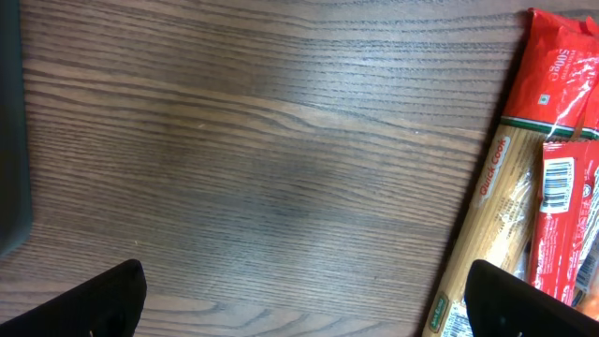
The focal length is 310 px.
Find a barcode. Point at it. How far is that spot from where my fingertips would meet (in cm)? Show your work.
Where the fingertips would meet: at (297, 277), depth ≈ 9.5 cm
Barcode: at (558, 168), depth ≈ 17.1 cm
Forward = object depth - fingertip depth = 17.1 - 9.5 = 7.6 cm
Right of the fingertips ≈ 14.8 cm
Down from the fingertips ≈ -3.5 cm
Distance = sqrt(forward^2 + right^2 + down^2) = sqrt(7.6^2 + 14.8^2 + (-3.5)^2) = 17.0 cm
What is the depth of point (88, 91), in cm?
19.4
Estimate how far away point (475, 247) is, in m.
0.208
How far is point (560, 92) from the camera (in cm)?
17.4
